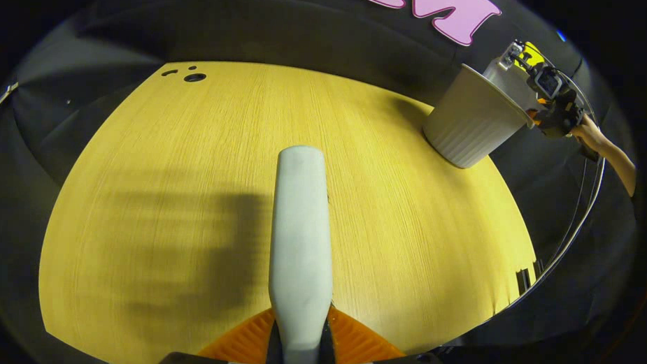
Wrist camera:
in the picture how much farther away the white ribbed garbage bin at pixel x=471, y=126 is than the wooden desktop at pixel x=166, y=196
(in centimeters) A rough figure will do. Number only. -> 18
Is pixel x=336, y=320 more distant from the camera than 30 cm? Yes or no? -> no
Which is further into the scene, pixel x=174, y=281 or the small white broom at pixel x=301, y=230? -> pixel x=174, y=281
Guess how far pixel x=299, y=258 is from the lens. (in centimeters) A rough figure will do. Number only. -> 11
Of pixel x=256, y=277 and pixel x=418, y=235, which one is farther from the camera? -> pixel x=418, y=235
distance from camera to pixel x=233, y=188 in centimeters? A rough figure will do. Number only. -> 27
